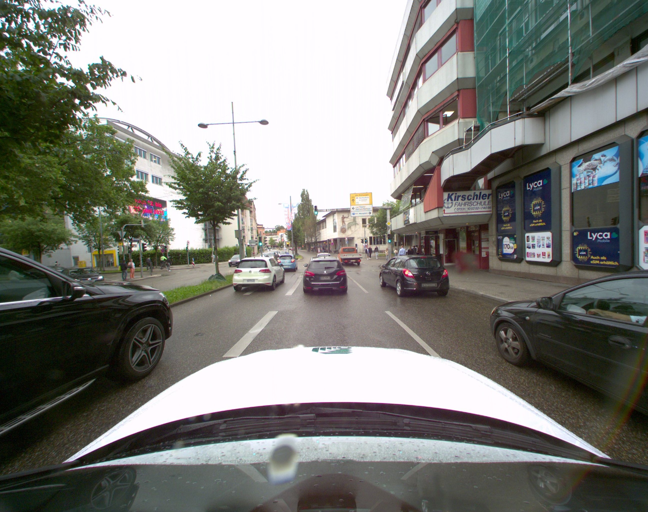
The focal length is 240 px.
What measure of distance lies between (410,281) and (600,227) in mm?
5960

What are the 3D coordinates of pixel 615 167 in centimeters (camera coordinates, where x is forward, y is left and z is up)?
(702, -829, 248)

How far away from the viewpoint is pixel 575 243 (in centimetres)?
828

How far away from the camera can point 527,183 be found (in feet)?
33.8

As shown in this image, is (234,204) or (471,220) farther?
(471,220)

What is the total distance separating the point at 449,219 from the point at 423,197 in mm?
2467

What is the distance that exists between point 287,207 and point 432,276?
39857mm

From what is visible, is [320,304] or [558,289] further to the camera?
[320,304]

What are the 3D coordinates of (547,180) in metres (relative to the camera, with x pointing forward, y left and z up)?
(9.31, -8.43, 2.82)

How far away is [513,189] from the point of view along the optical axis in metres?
11.3

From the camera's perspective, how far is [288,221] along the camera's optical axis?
148 feet

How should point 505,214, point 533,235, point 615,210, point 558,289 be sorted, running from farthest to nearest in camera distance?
1. point 505,214
2. point 533,235
3. point 615,210
4. point 558,289

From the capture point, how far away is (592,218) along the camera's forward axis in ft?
25.4

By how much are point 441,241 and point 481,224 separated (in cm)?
467

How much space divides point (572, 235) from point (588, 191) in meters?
1.64

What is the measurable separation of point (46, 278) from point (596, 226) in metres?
12.4

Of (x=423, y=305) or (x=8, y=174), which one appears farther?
(x=423, y=305)

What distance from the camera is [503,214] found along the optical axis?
39.6 ft

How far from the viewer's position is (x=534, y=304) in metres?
2.82

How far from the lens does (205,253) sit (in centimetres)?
4382

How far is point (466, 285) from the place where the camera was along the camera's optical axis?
10.0 metres

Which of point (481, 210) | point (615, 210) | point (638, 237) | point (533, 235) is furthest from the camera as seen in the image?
point (481, 210)

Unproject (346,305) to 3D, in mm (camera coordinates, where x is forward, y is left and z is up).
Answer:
(7308, -539, -1501)
